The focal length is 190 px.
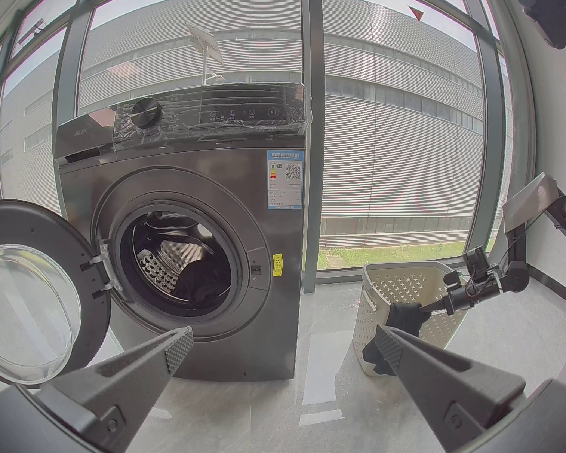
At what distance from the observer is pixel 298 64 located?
0.80 metres

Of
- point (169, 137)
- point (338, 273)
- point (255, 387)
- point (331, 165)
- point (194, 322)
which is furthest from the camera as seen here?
point (338, 273)

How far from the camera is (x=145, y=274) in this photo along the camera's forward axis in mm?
478

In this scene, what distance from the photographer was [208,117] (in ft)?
0.99

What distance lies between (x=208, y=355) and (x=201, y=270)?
0.848 ft

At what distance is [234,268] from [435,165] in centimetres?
134.0

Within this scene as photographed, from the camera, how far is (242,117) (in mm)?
309

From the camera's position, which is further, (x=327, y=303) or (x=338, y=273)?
(x=338, y=273)

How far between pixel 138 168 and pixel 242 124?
8.85 inches

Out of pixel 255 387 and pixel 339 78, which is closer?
pixel 255 387

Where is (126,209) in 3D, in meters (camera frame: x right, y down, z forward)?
(-0.340, -0.039, 0.350)

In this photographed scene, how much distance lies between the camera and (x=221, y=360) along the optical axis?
497 mm

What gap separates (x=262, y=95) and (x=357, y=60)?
0.90m

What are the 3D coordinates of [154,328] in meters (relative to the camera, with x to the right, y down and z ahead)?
(-0.364, 0.289, 0.446)

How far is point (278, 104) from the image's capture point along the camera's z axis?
1.022 ft

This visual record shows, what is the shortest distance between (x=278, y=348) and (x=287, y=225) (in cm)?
36.9

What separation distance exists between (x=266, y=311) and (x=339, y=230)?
0.78m

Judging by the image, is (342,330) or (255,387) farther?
(342,330)

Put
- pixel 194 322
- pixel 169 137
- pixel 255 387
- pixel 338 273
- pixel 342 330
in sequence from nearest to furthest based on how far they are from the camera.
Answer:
pixel 169 137 < pixel 194 322 < pixel 255 387 < pixel 342 330 < pixel 338 273

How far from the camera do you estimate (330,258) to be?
3.809 feet

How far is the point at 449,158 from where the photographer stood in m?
1.03

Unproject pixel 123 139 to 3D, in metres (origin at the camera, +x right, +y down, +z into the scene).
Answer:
(-0.307, -0.172, 0.291)

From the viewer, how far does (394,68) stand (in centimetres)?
81.1
